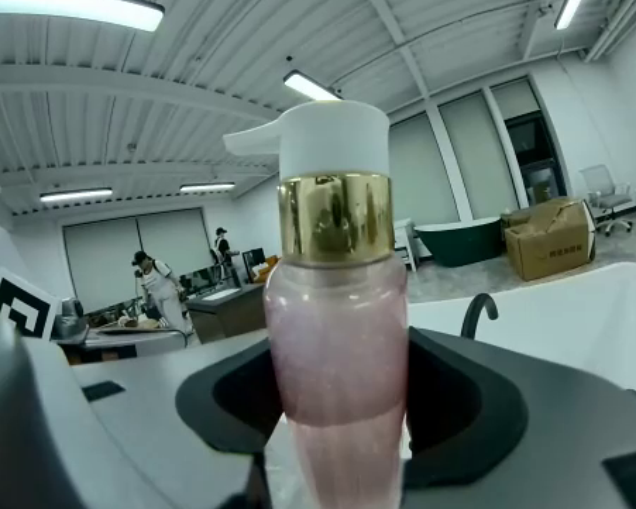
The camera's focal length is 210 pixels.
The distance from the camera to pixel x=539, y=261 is 1.37 m.
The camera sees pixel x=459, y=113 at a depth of 2.52 m.
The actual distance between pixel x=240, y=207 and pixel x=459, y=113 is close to 5.74 m.
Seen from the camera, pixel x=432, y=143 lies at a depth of 2.91 m.
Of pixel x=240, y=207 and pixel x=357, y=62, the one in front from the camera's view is pixel x=357, y=62.
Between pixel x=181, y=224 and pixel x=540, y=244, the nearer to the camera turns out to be pixel x=540, y=244.
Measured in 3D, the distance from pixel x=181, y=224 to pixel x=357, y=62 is 5.20 m.
